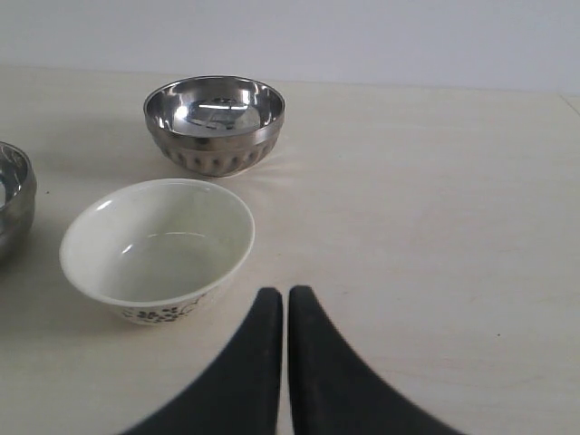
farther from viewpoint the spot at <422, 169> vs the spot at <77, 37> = the spot at <77, 37>
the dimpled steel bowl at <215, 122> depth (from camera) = 48 centimeters
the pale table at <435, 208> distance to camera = 43 centimeters
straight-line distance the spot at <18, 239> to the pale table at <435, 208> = 36 centimeters
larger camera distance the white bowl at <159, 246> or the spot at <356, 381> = the white bowl at <159, 246>
